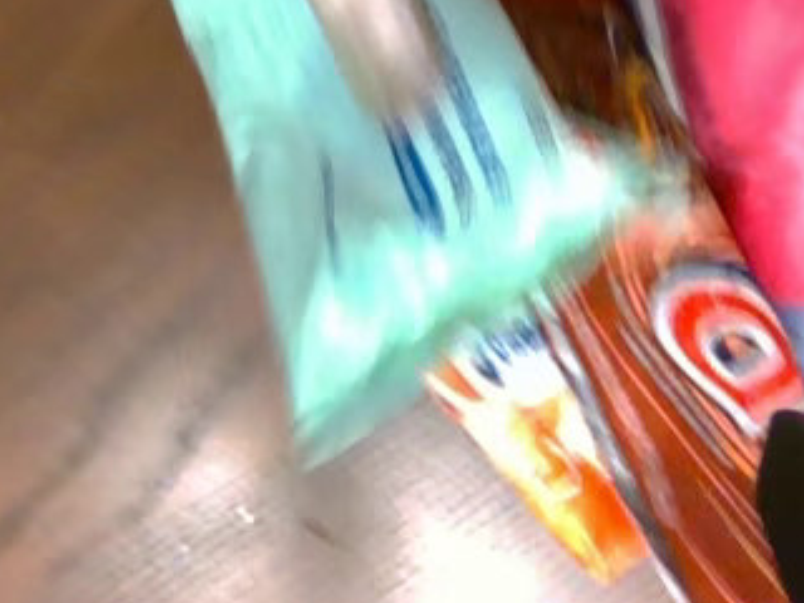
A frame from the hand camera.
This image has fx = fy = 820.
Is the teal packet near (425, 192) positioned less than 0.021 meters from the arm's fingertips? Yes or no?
no
